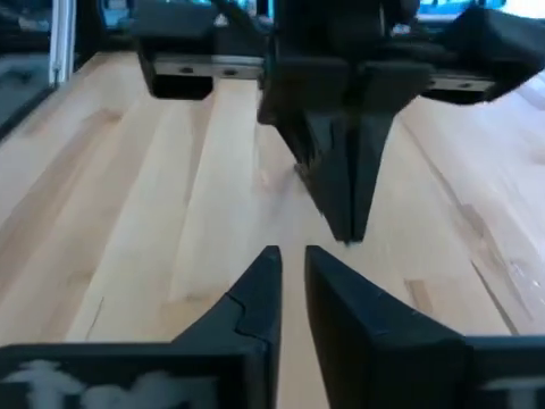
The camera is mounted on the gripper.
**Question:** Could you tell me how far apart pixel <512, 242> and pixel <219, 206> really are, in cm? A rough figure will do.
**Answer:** Around 19 cm, point to point.

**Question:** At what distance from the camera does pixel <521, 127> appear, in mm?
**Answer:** Close to 345 mm.

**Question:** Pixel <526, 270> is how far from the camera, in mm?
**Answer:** Approximately 214 mm.

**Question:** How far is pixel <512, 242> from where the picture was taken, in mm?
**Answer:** 232 mm, roughly.

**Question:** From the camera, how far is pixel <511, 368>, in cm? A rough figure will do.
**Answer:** Looks like 4 cm.

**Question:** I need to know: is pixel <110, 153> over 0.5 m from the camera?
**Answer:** no

